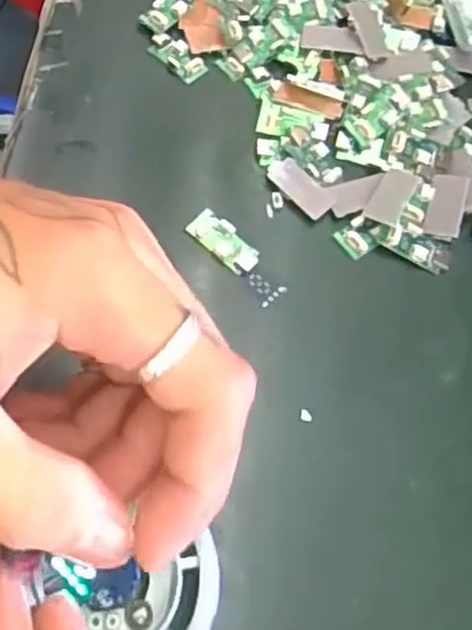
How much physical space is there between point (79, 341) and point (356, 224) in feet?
0.609

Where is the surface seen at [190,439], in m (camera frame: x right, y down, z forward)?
(-0.011, 0.029, 0.184)

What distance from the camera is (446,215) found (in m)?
0.337

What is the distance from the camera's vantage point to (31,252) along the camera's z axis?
0.173 m

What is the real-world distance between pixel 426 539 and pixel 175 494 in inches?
5.29

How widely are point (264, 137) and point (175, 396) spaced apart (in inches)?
7.62

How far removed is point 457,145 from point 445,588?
18.6 cm

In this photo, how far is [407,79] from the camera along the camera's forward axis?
0.351 metres

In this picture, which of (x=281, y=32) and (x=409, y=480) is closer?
(x=409, y=480)

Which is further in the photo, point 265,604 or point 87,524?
point 265,604

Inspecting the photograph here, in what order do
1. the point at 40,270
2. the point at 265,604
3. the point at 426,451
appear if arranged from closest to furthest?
1. the point at 40,270
2. the point at 265,604
3. the point at 426,451

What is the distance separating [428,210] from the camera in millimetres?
337

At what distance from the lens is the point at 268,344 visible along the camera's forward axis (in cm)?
30.7

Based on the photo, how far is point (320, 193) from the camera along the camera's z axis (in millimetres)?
333

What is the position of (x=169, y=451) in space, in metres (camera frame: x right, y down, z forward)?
(-0.016, 0.032, 0.186)

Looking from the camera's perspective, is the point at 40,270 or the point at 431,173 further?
the point at 431,173

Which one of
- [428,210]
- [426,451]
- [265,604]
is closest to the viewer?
[265,604]

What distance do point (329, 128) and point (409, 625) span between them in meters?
0.199

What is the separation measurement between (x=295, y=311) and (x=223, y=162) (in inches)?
2.94

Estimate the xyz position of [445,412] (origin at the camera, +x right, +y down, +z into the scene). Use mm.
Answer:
(79, 35, 309)

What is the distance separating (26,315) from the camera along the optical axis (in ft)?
0.559

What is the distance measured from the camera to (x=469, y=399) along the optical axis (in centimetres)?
31.2

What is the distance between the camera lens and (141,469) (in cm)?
20.4
